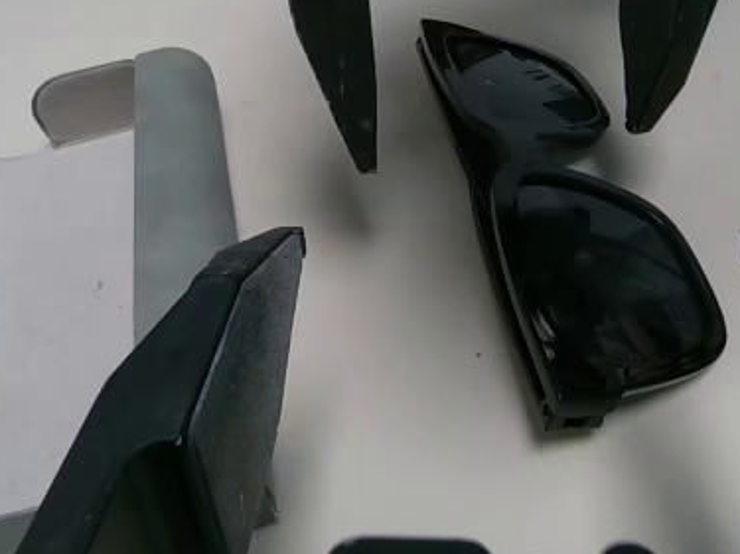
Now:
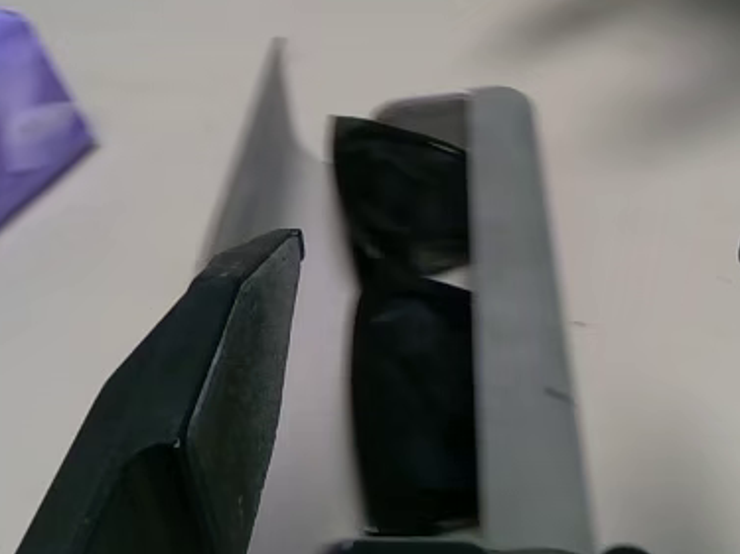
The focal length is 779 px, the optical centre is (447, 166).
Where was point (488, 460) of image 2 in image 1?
hidden
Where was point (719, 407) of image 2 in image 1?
[394, 329]
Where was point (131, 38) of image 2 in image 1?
out of view
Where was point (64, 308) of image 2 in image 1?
out of view
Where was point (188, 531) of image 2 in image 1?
on the gripper
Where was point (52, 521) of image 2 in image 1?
on the gripper
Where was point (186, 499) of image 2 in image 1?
on the gripper
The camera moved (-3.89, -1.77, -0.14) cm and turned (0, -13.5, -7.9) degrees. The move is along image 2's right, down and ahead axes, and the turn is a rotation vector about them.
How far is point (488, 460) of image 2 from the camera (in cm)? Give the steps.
Match in image 1: hidden, so can't triangulate
Depth ≈ 15.5 cm
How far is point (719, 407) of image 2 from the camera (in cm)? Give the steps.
Match in image 1: (394, 329)
Lens distortion: small
With the camera's turn undone = (394, 329) rotated by (0, 13.5, 7.9) degrees = (556, 334)
Shift in x = 556 − 719 = -163 px
Pixels from centre = 556 − 447 = 109 px
Depth = (focal length × move right − pixels from centre × move ahead) / shift = (779 × (-3.89) − 109 × (-0.14)) / (-163) = (-3030.31 − (-15.26)) / (-163) = -3015.05 / (-163) = 18.5 cm
